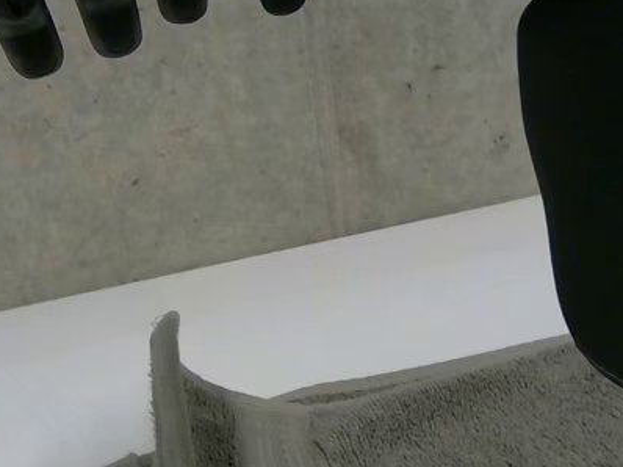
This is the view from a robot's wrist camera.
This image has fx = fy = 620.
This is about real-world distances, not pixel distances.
Q1. Distance between the point at [88, 148] and the point at [374, 143] please
A1. About 29.8 cm.

Q2. What's the camera's distance to the point at [374, 143]?
A2. About 67.9 cm.

Q3. Which is the far one, the point at [473, 193] or the point at [50, 373]?
A3. The point at [473, 193].

Q4. camera to the point at [230, 323] distance pls
A4. About 51.0 cm.

Q5. How far back from the lens is the point at [496, 63]?
A5. About 70.4 cm.

